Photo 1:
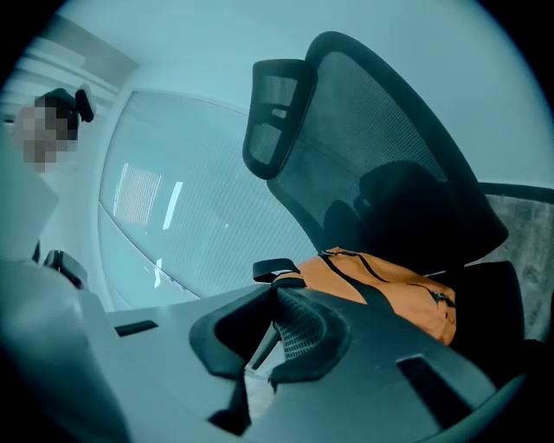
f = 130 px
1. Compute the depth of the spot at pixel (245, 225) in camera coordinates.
65cm
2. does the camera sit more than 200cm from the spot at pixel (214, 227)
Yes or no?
no
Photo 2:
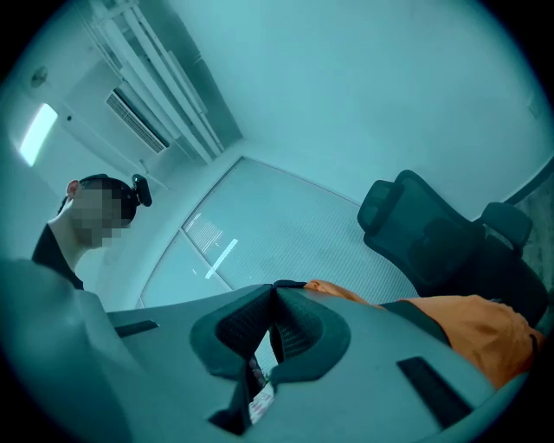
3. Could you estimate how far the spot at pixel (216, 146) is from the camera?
159cm
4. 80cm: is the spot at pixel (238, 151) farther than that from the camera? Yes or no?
yes
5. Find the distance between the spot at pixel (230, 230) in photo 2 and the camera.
116cm
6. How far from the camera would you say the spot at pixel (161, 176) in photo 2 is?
182cm
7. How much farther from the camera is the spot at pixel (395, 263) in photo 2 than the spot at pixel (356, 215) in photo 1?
33cm
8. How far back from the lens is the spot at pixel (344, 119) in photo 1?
22cm
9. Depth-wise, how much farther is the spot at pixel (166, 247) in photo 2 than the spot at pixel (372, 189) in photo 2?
54cm
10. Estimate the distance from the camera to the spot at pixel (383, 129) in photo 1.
17cm
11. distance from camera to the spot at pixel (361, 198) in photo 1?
26cm
